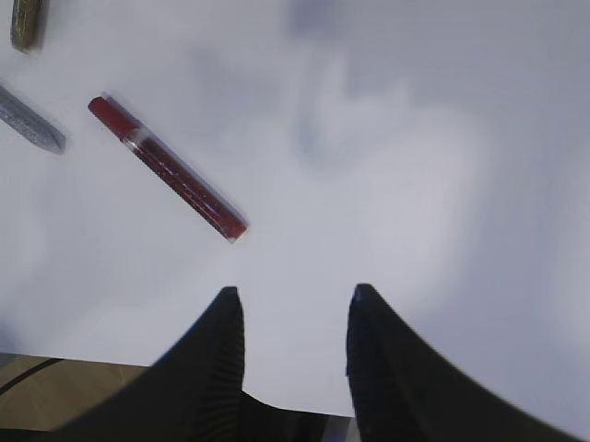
(1) Does the end effector need a leftward or rightward shift to align with the silver glue pen at (29, 124)?
Solution: Confirmed: left.
(2) Please estimate how far the red glue pen at (171, 171) lies ahead of the gripper tips along its pointing axis. Answer in m.
Solution: The red glue pen at (171, 171): 0.177 m.
(3) The red glue pen at (171, 171) left of the gripper?
Solution: Yes
(4) How far should the end effector advance along its axis to be level with the silver glue pen at (29, 124)? Answer in m.
Solution: About 0.220 m along the axis.
